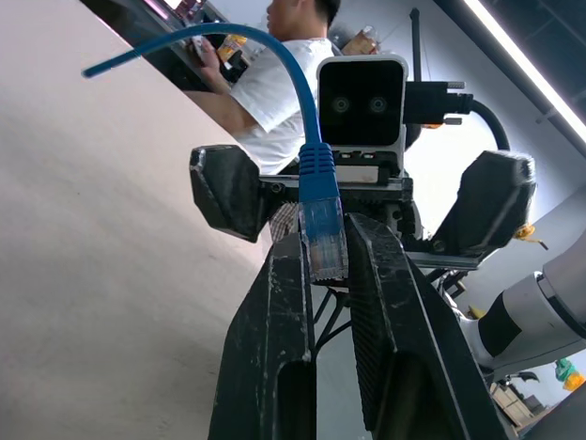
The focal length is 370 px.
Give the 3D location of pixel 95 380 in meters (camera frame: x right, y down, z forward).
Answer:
(-0.086, 0.070, 0.159)

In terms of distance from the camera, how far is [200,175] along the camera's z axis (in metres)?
0.135

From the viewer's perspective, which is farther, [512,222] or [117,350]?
[117,350]

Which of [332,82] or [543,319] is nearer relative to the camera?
[332,82]

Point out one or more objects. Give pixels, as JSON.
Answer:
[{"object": "person", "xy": [271, 77]}]

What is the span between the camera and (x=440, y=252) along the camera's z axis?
170 mm

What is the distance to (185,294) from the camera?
9.81 inches

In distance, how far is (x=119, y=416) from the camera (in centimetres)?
15.6

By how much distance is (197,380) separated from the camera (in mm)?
201

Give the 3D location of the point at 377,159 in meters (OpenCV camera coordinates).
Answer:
(0.039, -0.028, 0.170)

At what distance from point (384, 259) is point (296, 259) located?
0.018 m

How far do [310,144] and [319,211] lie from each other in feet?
0.079

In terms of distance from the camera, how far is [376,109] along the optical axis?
6.99 inches

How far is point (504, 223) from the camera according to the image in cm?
12.8

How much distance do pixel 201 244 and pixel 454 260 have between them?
0.708ft

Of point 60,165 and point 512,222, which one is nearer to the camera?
point 512,222

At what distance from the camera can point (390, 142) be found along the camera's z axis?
0.178 m

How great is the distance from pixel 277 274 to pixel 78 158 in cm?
26.6
